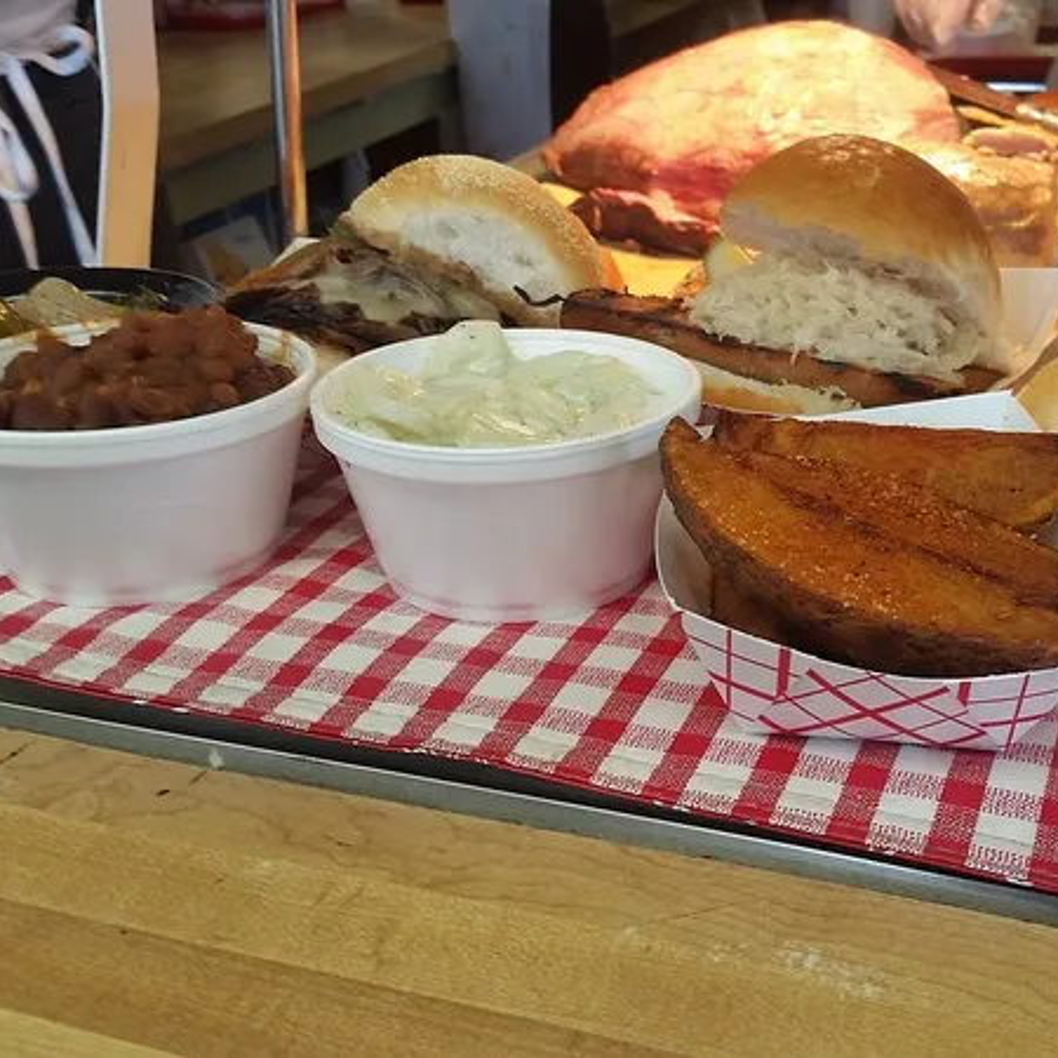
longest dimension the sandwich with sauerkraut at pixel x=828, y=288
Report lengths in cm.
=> 15.1 cm.
